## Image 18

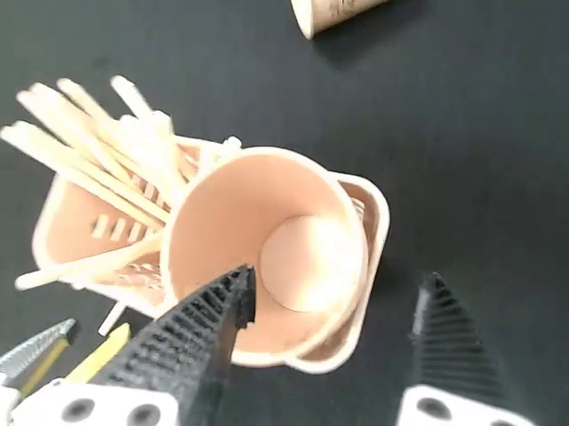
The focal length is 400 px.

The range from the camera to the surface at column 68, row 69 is 38.5 cm.
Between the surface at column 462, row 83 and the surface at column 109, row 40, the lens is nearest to the surface at column 462, row 83.
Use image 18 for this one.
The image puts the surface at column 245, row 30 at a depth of 34.7 cm.
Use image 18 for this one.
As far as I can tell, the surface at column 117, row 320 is 34.5 cm from the camera.
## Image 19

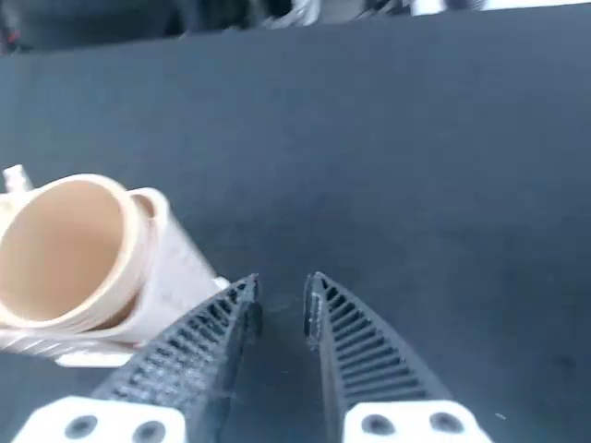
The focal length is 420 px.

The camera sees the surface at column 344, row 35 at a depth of 43.8 cm.
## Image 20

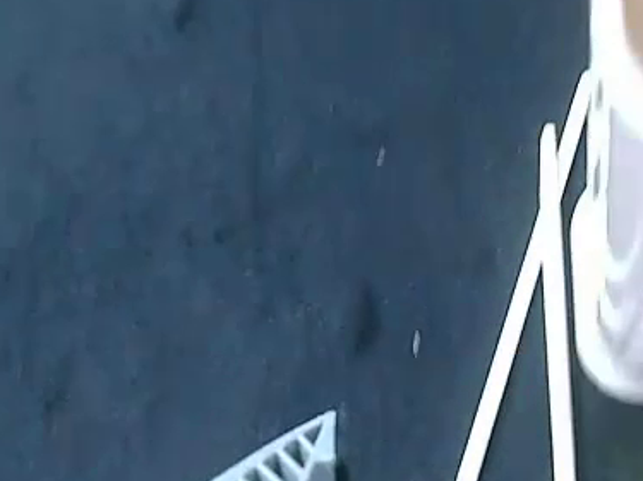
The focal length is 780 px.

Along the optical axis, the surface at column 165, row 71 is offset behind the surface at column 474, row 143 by 5.1 cm.
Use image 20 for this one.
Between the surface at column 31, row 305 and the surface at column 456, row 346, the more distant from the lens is the surface at column 31, row 305.
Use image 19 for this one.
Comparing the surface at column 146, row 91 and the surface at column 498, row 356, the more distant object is the surface at column 146, row 91.
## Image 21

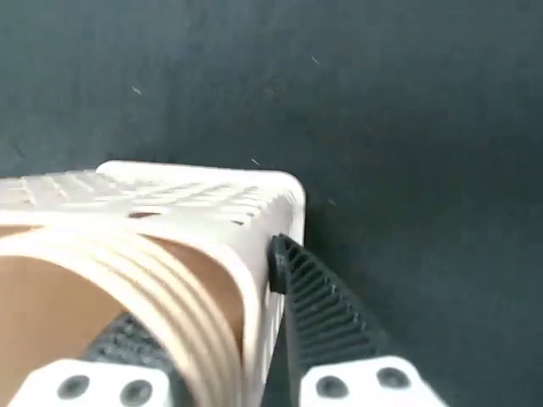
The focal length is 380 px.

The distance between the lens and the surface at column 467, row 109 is 22.4 cm.
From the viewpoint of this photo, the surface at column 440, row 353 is 24.3 cm away.
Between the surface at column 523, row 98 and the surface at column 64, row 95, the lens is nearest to the surface at column 523, row 98.
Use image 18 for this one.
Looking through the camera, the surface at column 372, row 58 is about 31.8 cm away.
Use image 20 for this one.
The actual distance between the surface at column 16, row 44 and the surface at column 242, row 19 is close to 10.1 cm.
